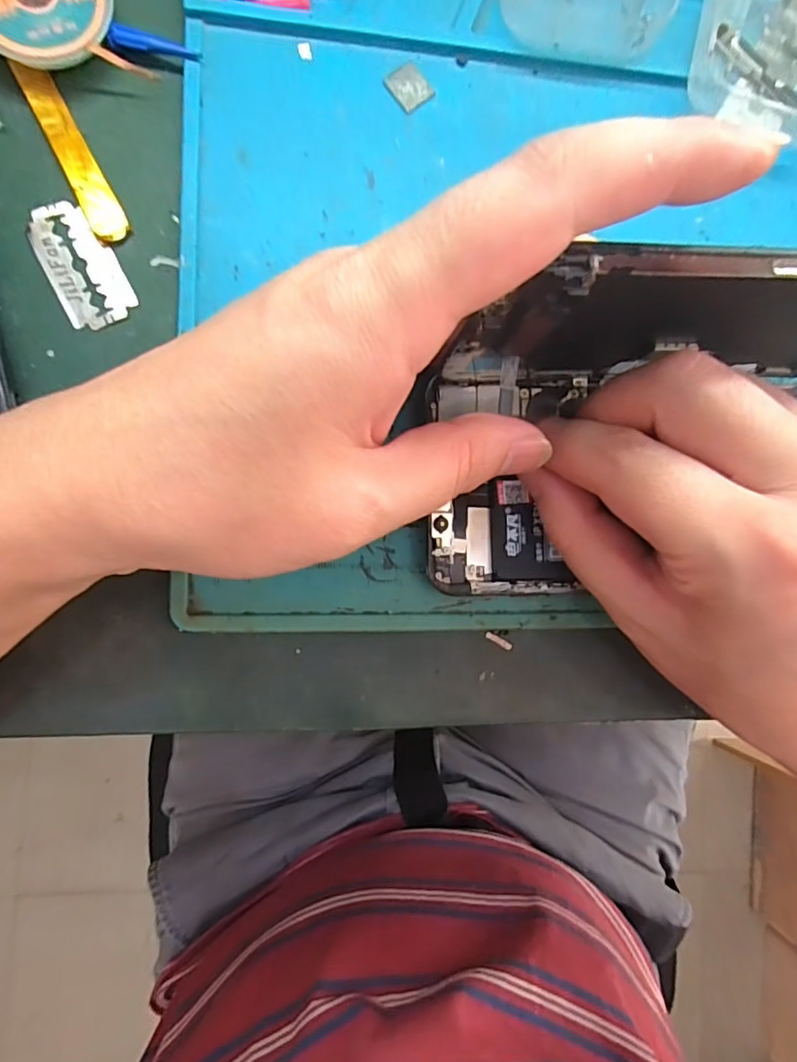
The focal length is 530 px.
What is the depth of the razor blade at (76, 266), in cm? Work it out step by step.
Edge pixels: (48, 204), (111, 326)
Physical span ≈ 4.5 cm
Apparent span = sqrt((111 - 48)^2 + (326 - 204)^2) = 137 px
Distance = focal length * physical span / apparent span = 530 * 4.5 / 137 = 17.4 cm
